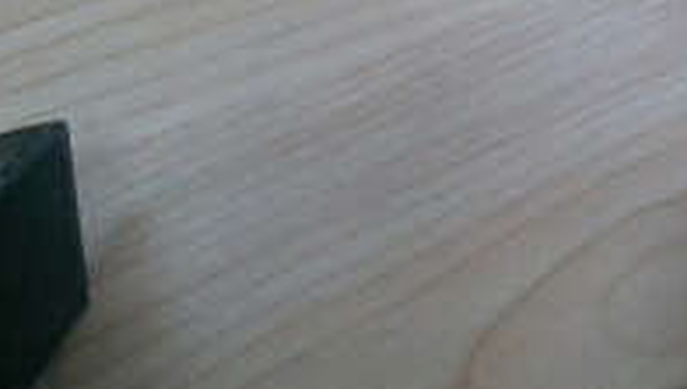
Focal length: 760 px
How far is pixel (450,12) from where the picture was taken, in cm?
That's 11.3 cm.

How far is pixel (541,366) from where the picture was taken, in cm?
That's 9.5 cm.

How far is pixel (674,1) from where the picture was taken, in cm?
That's 11.2 cm.

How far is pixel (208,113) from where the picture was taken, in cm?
That's 10.8 cm.

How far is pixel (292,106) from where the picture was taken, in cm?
That's 10.8 cm.

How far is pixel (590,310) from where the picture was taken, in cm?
That's 9.7 cm.

